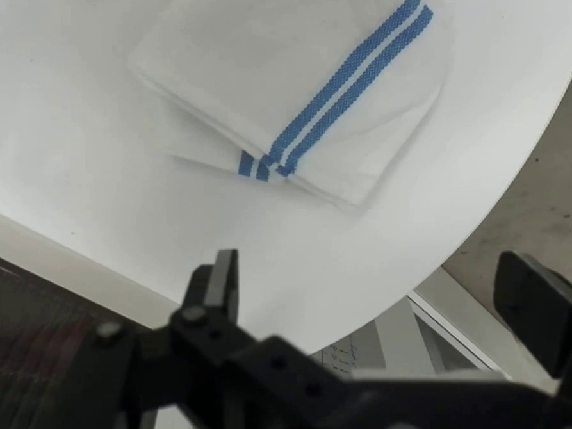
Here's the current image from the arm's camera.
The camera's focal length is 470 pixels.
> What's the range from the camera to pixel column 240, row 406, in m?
0.096
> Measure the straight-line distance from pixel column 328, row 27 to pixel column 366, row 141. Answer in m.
0.092
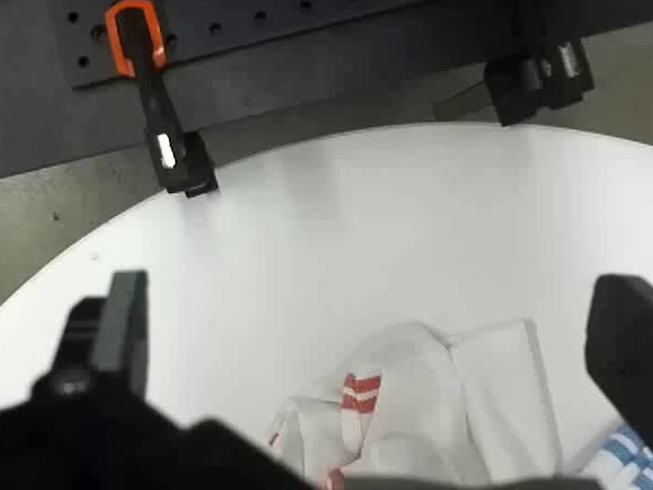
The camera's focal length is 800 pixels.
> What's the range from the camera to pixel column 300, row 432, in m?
0.584
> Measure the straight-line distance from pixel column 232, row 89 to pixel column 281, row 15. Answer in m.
0.053
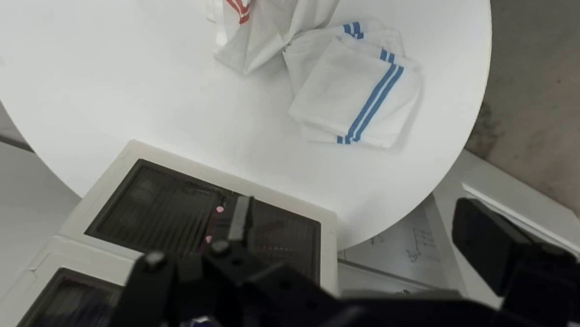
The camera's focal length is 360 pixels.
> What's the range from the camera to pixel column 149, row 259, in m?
0.102
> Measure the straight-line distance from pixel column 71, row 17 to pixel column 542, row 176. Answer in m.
1.690
